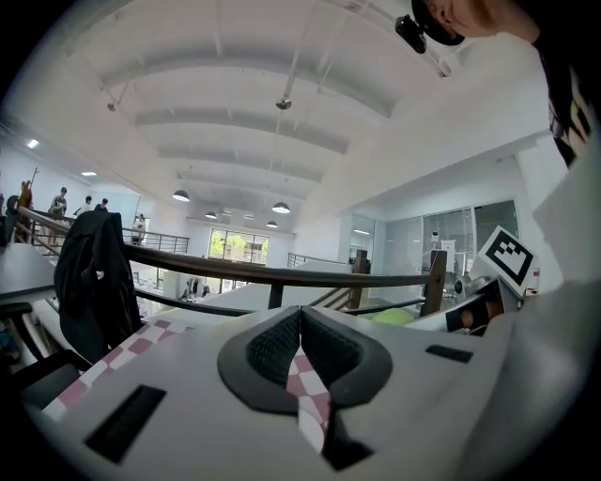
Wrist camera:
Input: If I'm looking through this camera, how far away is the point at (408, 271)? Measure in m.
Output: 3.17
Input: How far into the scene is the point at (288, 194), counting from the camera? Measure in m.
Output: 5.29
Input: Depth estimate for the point at (421, 299), please. Measure in m.
Output: 0.98
Input: Which one is less deep in the scene, the point at (293, 211) or the point at (346, 242)?
Output: point at (346, 242)
Input: Which one is closer up, the point at (399, 282) or the point at (381, 247)?
Output: point at (399, 282)
